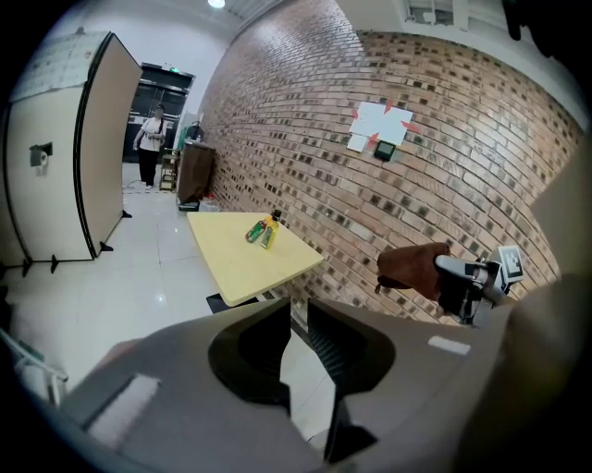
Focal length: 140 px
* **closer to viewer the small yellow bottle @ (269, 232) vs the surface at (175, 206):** the small yellow bottle @ (269, 232)
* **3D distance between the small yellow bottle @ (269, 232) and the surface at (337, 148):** 62.2 centimetres
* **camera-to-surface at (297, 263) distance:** 69.4 centimetres
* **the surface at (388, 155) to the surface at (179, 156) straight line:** 354.8 centimetres
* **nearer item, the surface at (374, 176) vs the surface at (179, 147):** the surface at (374, 176)
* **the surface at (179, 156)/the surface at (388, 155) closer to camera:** the surface at (388, 155)
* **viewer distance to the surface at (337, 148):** 73.8 centimetres
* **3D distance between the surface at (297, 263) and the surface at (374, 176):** 59.4 centimetres
